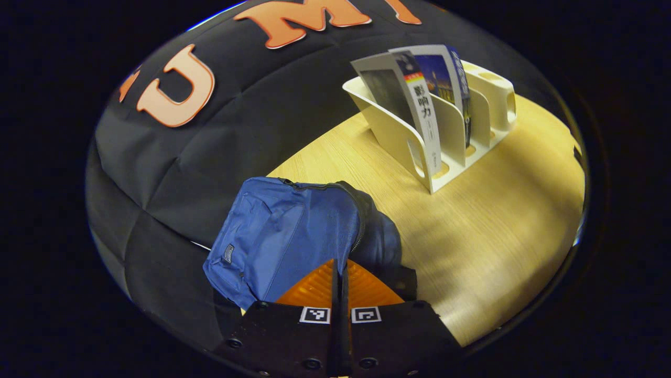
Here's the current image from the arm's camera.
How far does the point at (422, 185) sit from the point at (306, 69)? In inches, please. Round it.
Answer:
19 inches.
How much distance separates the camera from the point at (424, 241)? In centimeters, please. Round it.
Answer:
22 centimeters.
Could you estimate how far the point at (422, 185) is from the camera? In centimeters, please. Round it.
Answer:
28 centimeters.
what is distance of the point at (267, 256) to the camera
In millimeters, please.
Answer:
232 millimeters.
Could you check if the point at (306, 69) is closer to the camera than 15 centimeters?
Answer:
No.
